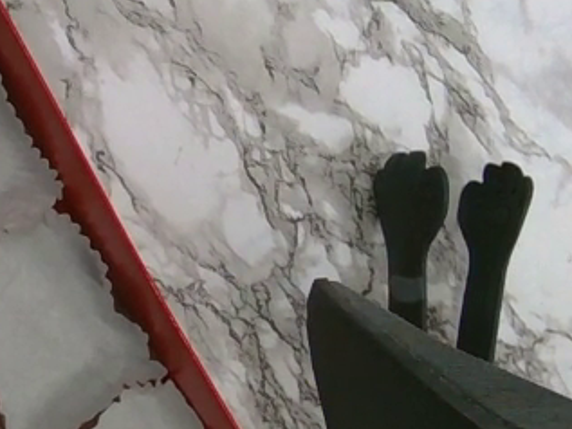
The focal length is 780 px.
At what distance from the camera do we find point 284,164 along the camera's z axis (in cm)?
37.0

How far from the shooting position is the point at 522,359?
0.438 metres

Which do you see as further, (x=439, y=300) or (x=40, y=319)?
(x=439, y=300)

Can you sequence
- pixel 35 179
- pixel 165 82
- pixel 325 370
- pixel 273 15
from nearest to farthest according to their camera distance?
pixel 325 370, pixel 35 179, pixel 165 82, pixel 273 15

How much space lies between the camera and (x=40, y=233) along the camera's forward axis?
292 millimetres

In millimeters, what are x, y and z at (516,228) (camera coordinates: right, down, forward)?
(105, 6, 402)

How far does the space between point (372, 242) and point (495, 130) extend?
0.099 m

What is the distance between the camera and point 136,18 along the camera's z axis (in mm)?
334

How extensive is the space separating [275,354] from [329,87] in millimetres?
129

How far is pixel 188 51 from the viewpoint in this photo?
0.347 metres

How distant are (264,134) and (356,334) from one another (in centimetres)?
24.5

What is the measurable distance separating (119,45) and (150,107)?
30 mm

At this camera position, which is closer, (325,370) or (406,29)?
(325,370)

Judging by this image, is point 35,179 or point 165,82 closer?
point 35,179

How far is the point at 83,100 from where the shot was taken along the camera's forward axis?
319 mm

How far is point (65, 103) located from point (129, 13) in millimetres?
50

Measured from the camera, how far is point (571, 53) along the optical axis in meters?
0.473

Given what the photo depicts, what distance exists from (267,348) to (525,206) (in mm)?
146

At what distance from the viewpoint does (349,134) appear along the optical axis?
0.390m

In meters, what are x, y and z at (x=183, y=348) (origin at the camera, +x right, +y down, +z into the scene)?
(-0.037, 0.047, 0.276)

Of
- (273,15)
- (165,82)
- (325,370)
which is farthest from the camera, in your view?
(273,15)

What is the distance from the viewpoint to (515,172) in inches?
16.10

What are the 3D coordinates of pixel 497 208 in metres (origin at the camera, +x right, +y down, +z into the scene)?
(0.096, -0.003, 0.400)
